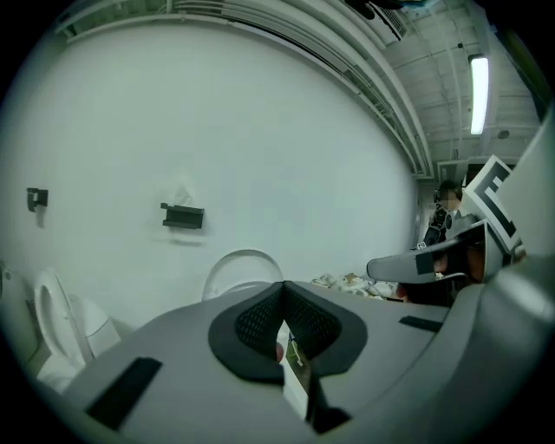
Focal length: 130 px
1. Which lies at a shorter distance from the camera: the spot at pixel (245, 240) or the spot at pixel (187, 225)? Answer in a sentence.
Depth-wise, of the spot at pixel (245, 240) and the spot at pixel (187, 225), the nearer is the spot at pixel (187, 225).
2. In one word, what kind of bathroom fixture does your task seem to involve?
Toilet
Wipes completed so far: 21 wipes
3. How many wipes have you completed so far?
I have completed 21 wipes so far.
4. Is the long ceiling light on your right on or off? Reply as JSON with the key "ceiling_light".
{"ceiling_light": "on"}
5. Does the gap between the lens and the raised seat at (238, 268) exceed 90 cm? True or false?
False
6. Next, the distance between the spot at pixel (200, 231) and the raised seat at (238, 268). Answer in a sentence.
The vector from the spot at pixel (200, 231) to the raised seat at (238, 268) has a length of 25.6 cm.
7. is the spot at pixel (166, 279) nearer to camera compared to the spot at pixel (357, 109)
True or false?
True
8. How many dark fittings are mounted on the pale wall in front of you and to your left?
Two dark fittings
